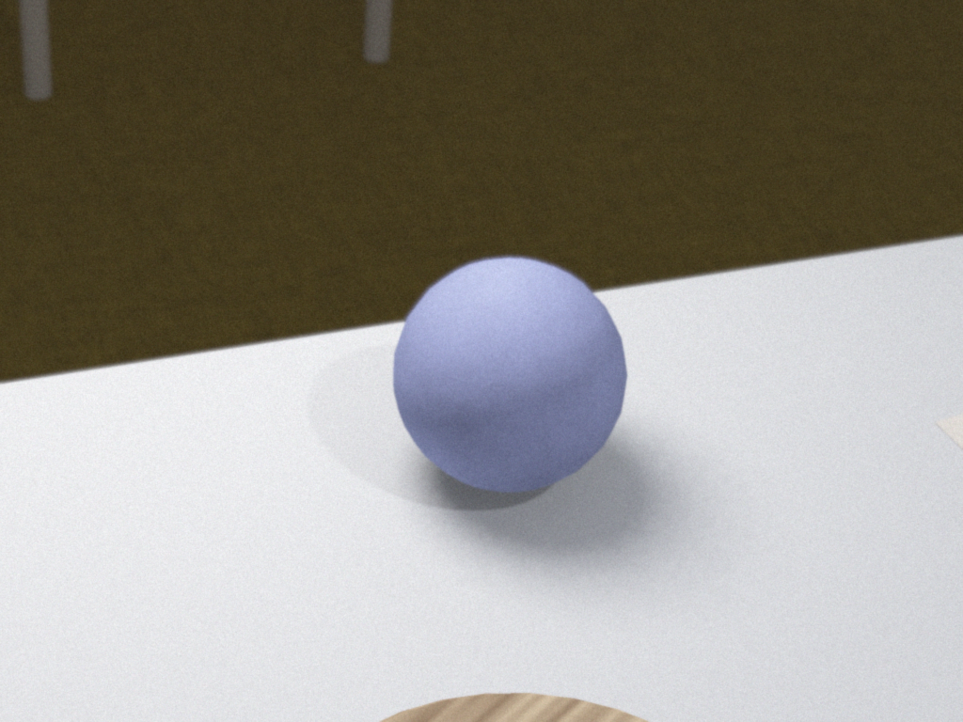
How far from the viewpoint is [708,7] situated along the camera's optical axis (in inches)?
101.03

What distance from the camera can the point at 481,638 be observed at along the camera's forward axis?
487mm

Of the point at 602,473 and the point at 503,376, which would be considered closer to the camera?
the point at 503,376

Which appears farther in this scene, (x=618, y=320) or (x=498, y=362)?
(x=618, y=320)

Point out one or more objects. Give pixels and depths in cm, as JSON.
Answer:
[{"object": "ball", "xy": [510, 374], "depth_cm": 49.0}]

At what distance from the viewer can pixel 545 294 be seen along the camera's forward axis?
49.8 cm

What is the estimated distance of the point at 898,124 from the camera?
2.38 m

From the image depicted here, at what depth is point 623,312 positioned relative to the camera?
59.0 centimetres

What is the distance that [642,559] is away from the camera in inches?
20.14

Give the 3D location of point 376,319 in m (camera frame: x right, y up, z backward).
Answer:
(-0.099, 0.040, -2.024)

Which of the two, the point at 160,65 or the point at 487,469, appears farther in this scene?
the point at 160,65

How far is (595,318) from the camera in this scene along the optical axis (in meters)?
0.50

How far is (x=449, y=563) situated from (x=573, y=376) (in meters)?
0.05

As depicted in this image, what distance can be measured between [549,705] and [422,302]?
20.0 cm

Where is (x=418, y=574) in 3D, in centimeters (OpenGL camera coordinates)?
(-1.5, -5.0, -50.2)

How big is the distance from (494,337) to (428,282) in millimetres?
1589

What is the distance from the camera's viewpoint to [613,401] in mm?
505

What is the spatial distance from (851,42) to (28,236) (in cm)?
101.4
